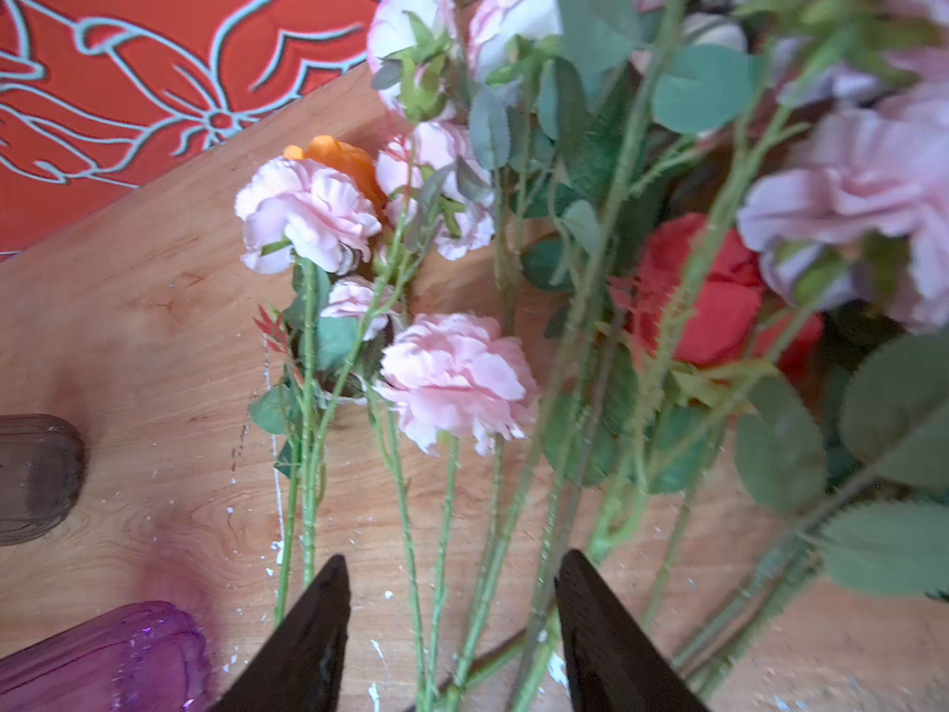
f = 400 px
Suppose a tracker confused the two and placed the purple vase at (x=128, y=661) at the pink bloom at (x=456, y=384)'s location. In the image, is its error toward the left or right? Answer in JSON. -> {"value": "right"}
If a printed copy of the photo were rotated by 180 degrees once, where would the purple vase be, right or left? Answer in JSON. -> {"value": "right"}
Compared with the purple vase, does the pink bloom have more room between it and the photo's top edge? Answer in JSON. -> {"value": "no"}
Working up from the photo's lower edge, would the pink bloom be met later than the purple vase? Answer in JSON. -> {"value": "yes"}
